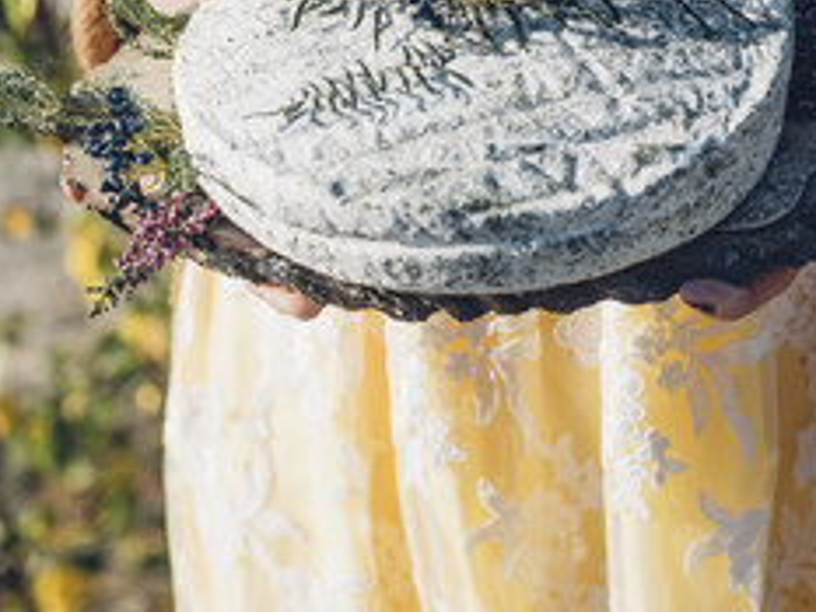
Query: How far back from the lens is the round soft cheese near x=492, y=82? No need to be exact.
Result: It's roughly 87 cm from the lens.
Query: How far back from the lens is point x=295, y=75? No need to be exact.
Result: It's roughly 88 cm from the lens.
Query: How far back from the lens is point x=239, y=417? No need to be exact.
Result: It's roughly 111 cm from the lens.
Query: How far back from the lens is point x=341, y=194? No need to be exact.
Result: It's roughly 84 cm from the lens.
